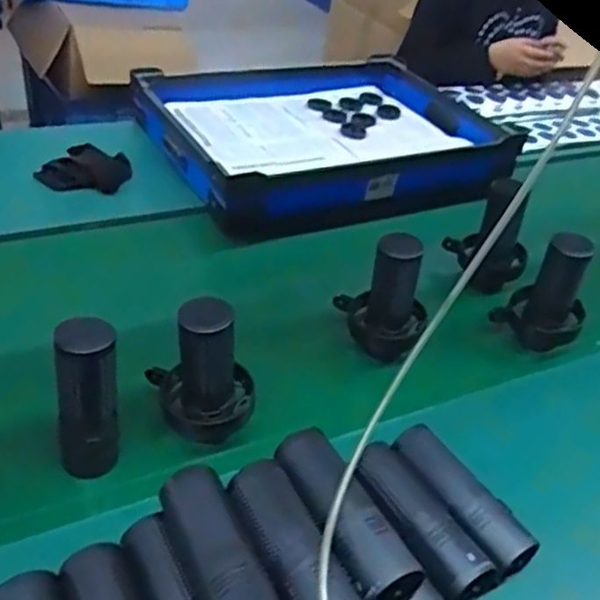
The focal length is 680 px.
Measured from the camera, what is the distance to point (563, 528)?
681 millimetres

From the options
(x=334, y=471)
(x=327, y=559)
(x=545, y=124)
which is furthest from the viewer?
(x=545, y=124)

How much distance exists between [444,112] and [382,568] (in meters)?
1.235

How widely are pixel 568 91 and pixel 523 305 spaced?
1.021 metres

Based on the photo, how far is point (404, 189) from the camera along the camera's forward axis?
1.203 meters

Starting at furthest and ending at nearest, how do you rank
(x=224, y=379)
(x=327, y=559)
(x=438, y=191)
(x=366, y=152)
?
(x=366, y=152) > (x=438, y=191) > (x=224, y=379) > (x=327, y=559)

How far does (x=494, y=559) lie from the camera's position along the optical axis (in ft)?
2.013

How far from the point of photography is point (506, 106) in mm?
1624

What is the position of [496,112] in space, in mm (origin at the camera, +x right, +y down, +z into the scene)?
(462, -442, 1607)

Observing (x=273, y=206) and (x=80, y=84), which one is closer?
(x=273, y=206)

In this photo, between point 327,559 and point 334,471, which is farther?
point 334,471

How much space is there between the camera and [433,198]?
1.249m

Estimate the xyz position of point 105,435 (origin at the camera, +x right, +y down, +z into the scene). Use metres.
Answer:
(-0.191, 0.133, 0.668)

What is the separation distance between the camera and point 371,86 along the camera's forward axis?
160.5cm

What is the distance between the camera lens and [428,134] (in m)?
1.453

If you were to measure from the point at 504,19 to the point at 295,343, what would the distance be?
1242 mm

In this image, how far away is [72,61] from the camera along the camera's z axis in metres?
2.349

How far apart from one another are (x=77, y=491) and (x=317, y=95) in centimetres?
109.6

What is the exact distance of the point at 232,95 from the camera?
1.493 m

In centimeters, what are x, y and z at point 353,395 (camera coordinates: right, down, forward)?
(7.0, 12.5, 88.9)

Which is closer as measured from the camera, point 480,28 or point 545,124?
point 545,124

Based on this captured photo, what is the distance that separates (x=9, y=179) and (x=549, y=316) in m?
1.171

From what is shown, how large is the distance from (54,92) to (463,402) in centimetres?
205.5
